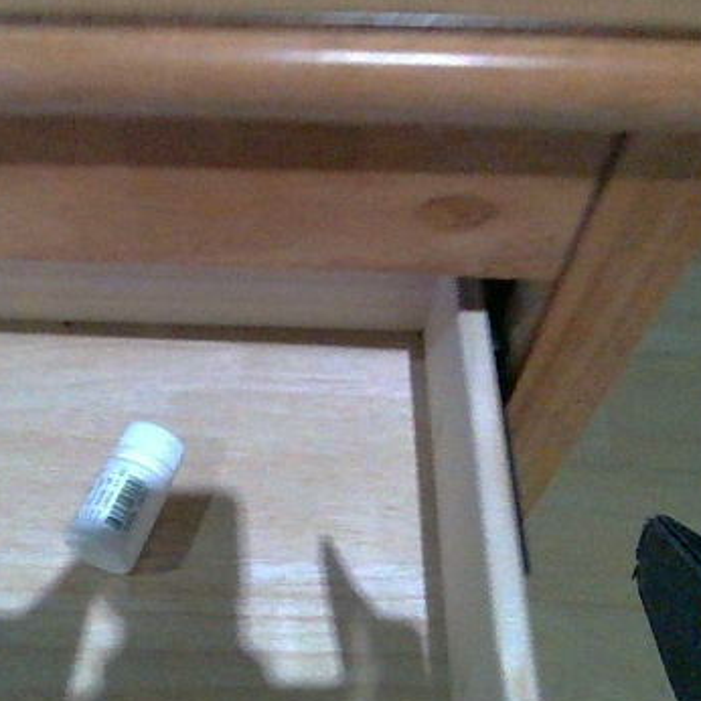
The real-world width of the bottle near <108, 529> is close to 0.03 meters.
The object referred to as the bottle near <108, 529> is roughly 0.06 meters long.
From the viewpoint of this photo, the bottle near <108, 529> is 0.31 meters away.
